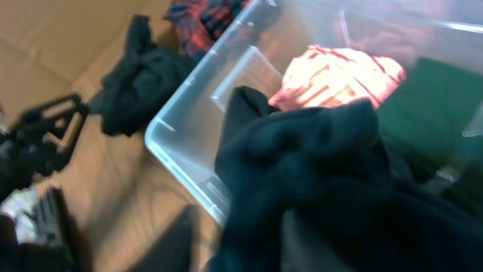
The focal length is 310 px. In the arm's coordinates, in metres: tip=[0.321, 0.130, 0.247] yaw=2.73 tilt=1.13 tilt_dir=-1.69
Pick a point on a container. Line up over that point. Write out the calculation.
Container: at (468, 24)
Where the gripper would land: below the image
Error right in the image ≈ 0.131 m
Error up in the image ≈ 0.188 m
Image right, in the arm's axes = (cos(yaw), sin(yaw)) = (cos(2.73), sin(2.73)) = (-0.916, 0.400)
Image up, in the arm's axes = (-sin(yaw), cos(yaw)) = (-0.400, -0.916)
Move = error right × image right + error up × image up = 0.131 × (-0.916, 0.400) + 0.188 × (-0.400, -0.916) = (-0.195, -0.120) m
Goal = tip + move = (0.321, 0.130) + (-0.195, -0.120) = (0.126, 0.010) m
Distance to move = √((-0.195)² + (-0.120)²) = 0.229 m
Lined up before moving (within 0.02 m)? 0.229 ≥ 0.02, so no
